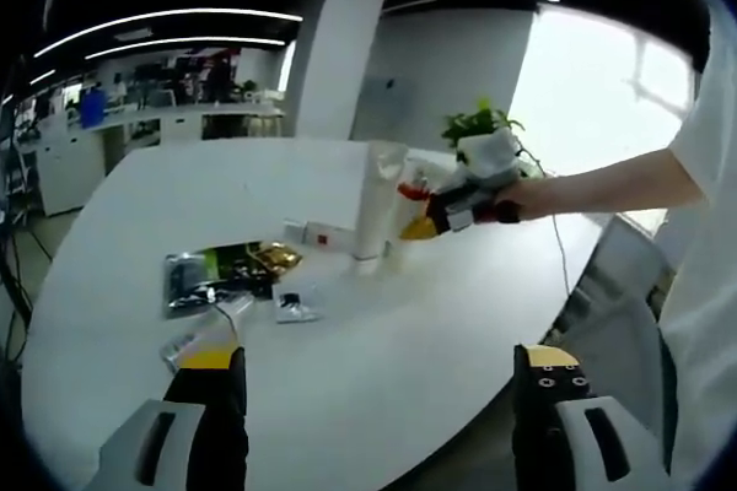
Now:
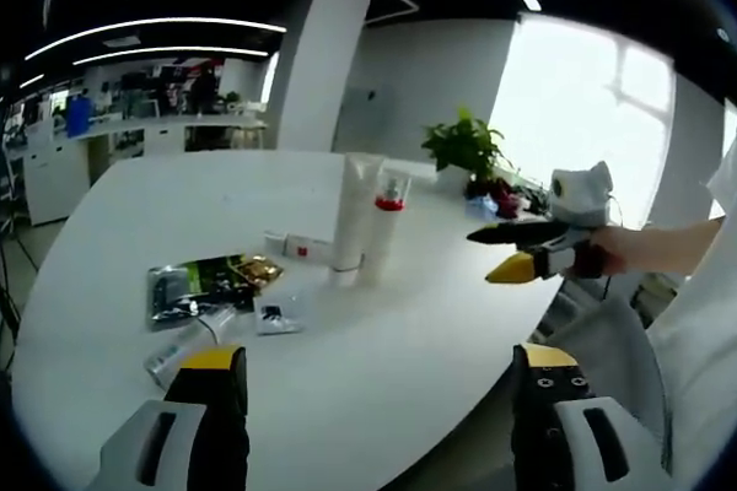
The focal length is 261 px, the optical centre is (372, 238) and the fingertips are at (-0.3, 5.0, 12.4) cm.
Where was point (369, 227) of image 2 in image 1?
[391, 216]
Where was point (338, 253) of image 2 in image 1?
[359, 241]
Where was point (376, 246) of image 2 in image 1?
[398, 234]
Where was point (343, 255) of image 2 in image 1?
[364, 244]
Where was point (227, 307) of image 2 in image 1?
[245, 294]
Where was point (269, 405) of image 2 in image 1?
[281, 397]
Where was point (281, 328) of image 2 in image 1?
[300, 316]
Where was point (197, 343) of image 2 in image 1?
[213, 330]
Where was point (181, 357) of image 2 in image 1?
[194, 347]
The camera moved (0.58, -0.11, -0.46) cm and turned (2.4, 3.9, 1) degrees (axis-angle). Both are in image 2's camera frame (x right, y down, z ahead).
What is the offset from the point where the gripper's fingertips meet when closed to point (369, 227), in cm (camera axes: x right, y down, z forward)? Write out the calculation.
Same point in image 1: (391, 216)
Lens distortion: small
Corrected for the turn = (391, 216) rotated by (-2.4, -3.9, -1) degrees = (373, 227)
Parallax in x = 373 - 369 = 4 px, too small to triangulate
Depth ≈ 34.1 cm
Right of the camera = (x - centre x) · depth / focal length = (369 - 372) · 34.1 / 261 = -0.4 cm
Down from the camera = (y - centre y) · depth / focal length = (227 - 238) · 34.1 / 261 = -1.4 cm
Offset = (right, down, depth) - fingertips = (-0.4, -1.4, 34.1) - (-0.3, 5.0, 12.4) = (-0.1, -6.4, 21.7) cm
Is that point where the fingertips would close? no
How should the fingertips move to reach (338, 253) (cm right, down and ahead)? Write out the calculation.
Same point in image 1: (359, 241)
Lens distortion: small
Corrected for the turn = (359, 241) rotated by (-2.4, -3.9, -1) degrees = (341, 252)
Parallax in x = 341 - 338 = 3 px, too small to triangulate
Depth ≈ 33.3 cm
Right of the camera = (x - centre x) · depth / focal length = (338 - 372) · 33.3 / 261 = -4.3 cm
Down from the camera = (y - centre y) · depth / focal length = (253 - 238) · 33.3 / 261 = 1.9 cm
Offset = (right, down, depth) - fingertips = (-4.3, 1.9, 33.3) - (-0.3, 5.0, 12.4) = (-4.0, -3.1, 20.9) cm
Is that point where the fingertips would close? no
